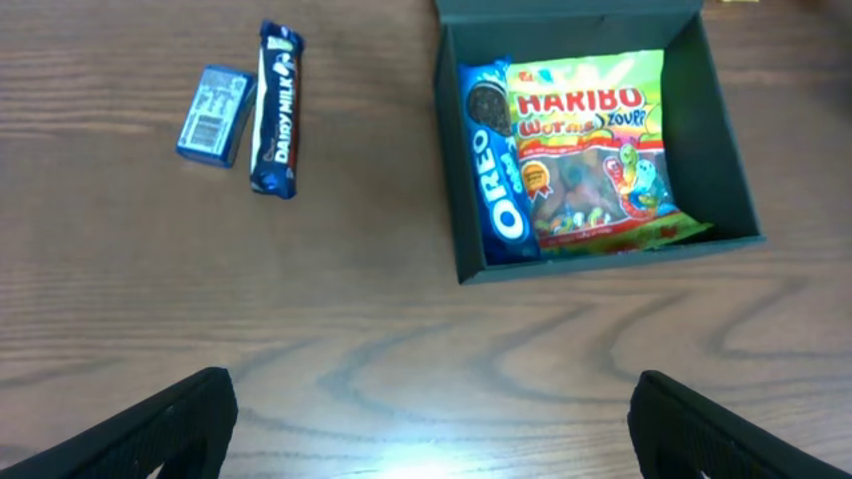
Which direction, right or left, do you sweep the Oreo pack to get it farther from the gripper, as the camera sees it?
Right.
To tow the Oreo pack farther from the bar, which way should the robot drag it, right or left?
Right.
